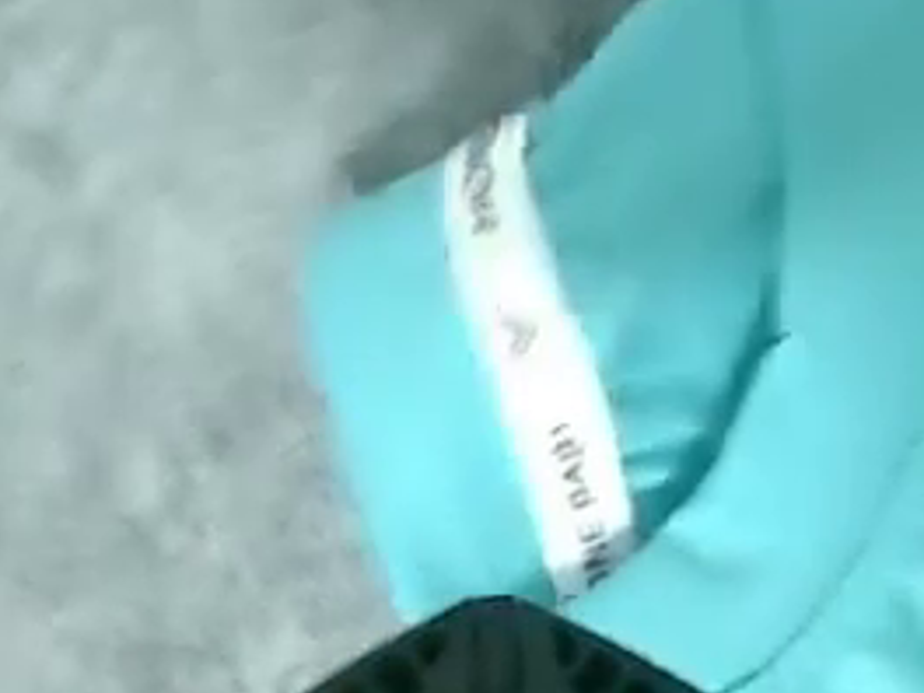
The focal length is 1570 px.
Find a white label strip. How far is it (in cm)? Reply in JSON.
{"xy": [554, 407], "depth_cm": 17.6}
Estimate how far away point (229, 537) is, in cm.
19.6
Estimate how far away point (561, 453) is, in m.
0.177
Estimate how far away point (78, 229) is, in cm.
18.8
